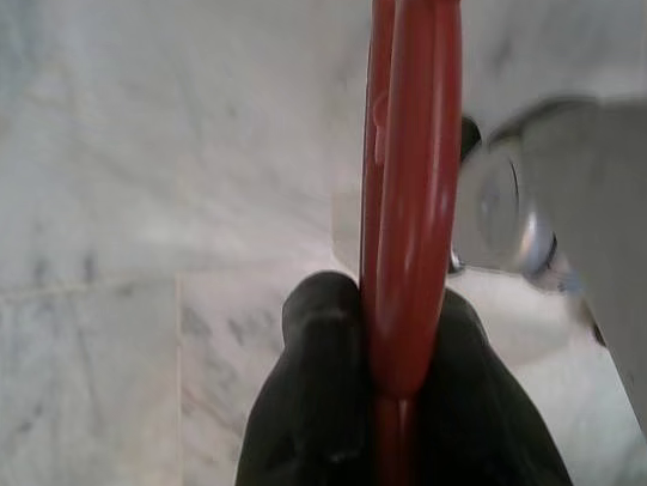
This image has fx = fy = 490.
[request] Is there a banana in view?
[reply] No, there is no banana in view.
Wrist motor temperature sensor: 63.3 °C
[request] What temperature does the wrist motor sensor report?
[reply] 63.3 °C
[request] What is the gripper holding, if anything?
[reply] The gripper is holding a long, glossy red object between its fingers.
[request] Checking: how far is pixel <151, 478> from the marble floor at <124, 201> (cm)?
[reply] 39.8 cm.
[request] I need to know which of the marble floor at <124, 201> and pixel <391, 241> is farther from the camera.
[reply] The marble floor at <124, 201>.
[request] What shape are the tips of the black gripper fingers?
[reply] The tips of the fingers are rounded.
